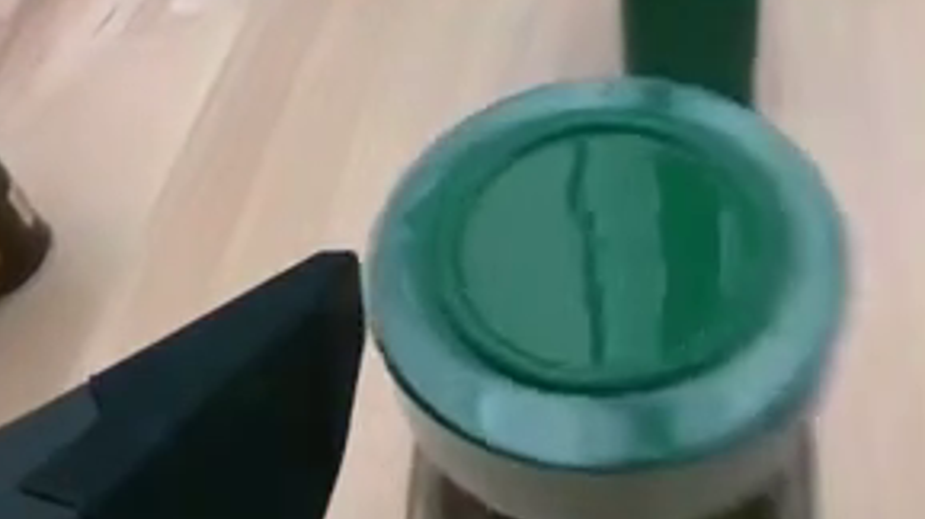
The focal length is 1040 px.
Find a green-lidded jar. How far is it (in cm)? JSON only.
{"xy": [606, 254], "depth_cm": 9.4}
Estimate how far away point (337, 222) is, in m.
0.238
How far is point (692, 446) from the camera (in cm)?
8.2
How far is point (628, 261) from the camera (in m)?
0.094
